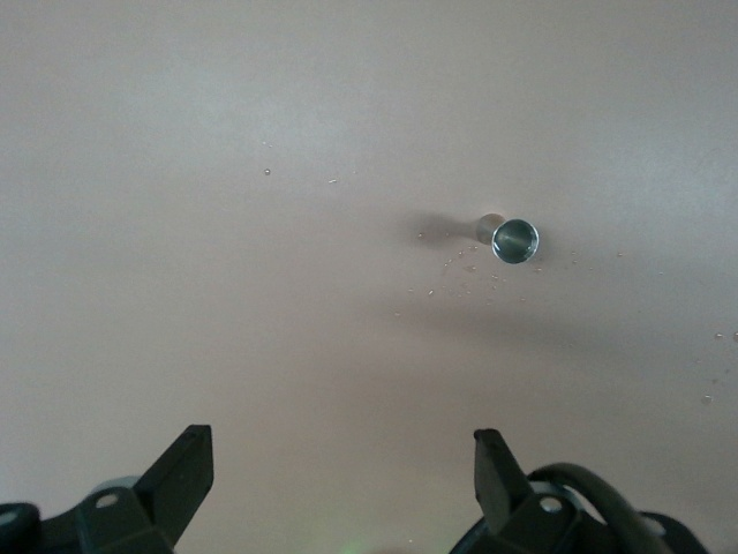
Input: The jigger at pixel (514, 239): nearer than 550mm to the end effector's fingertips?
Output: Yes.
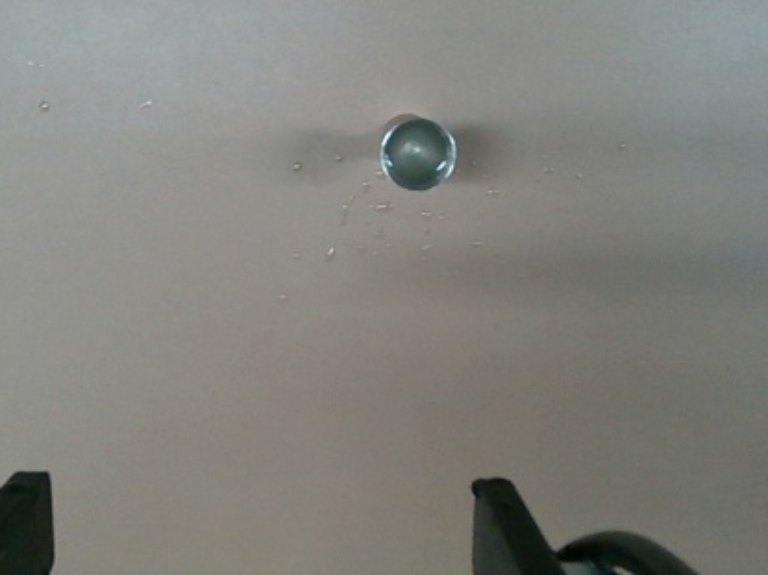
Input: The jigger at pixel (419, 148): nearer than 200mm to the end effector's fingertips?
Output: No.
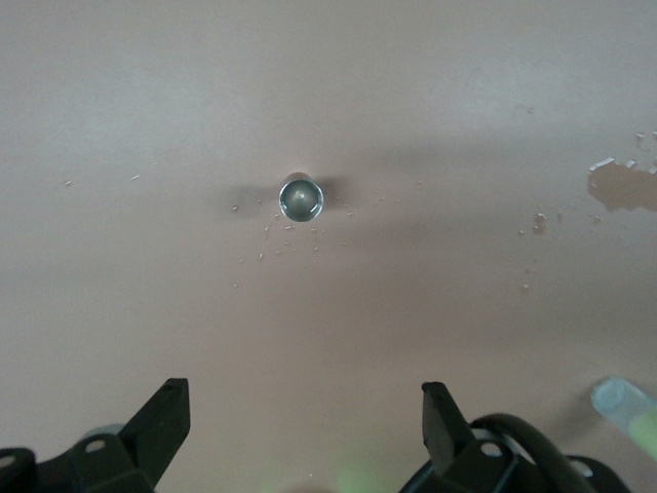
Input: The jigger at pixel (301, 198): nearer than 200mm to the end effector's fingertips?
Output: No.
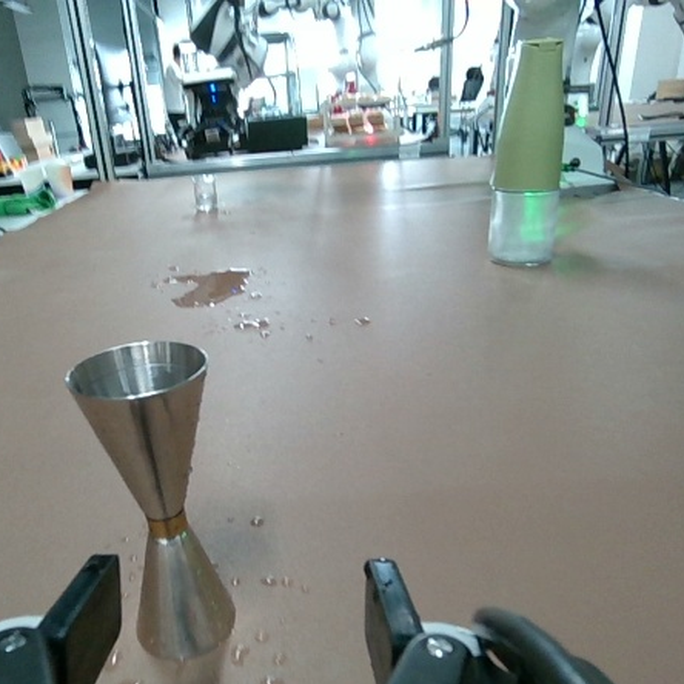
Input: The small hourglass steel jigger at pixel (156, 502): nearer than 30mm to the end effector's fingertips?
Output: No.
